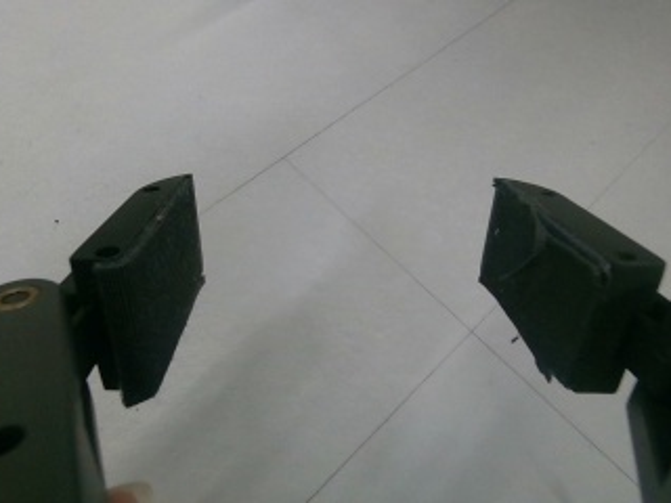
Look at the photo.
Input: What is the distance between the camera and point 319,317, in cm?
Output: Approximately 14.7cm.
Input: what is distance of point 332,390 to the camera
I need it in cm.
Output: Approximately 13.7cm.
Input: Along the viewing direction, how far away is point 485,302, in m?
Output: Approximately 0.154m.
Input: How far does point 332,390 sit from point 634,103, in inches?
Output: Approximately 7.0in.
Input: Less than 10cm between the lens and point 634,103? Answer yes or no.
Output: No.
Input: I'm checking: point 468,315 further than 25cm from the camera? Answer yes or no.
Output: No.
